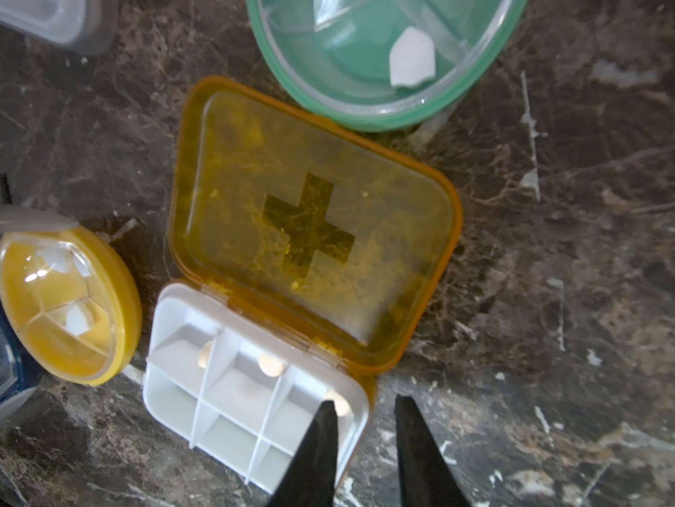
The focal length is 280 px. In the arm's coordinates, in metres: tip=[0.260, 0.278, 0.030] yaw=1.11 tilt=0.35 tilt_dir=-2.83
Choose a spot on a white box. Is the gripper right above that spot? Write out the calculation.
White box: pixel (243, 395)
Spot straight below the gripper: (375, 392)
Error right in the picture ≈ -0.055 m
Error up in the picture ≈ -0.009 m
Picture right, in the arm's axes = (cos(yaw), sin(yaw)) = (cos(1.11), sin(1.11)) = (0.445, 0.896)
Picture up, in the arm's axes = (-sin(yaw), cos(yaw)) = (-0.896, 0.445)
Move = error right × picture right + error up × picture up = -0.055 × (0.445, 0.896) + (-0.009) × (-0.896, 0.445) = (-0.016, -0.053) m
New position = tip + move = (0.260, 0.278) + (-0.016, -0.053) = (0.244, 0.225) m
Length of the move = √((-0.016)² + (-0.053)²) = 0.055 m
Lined up (within 0.02 m)? 0.055 ≥ 0.02, so no
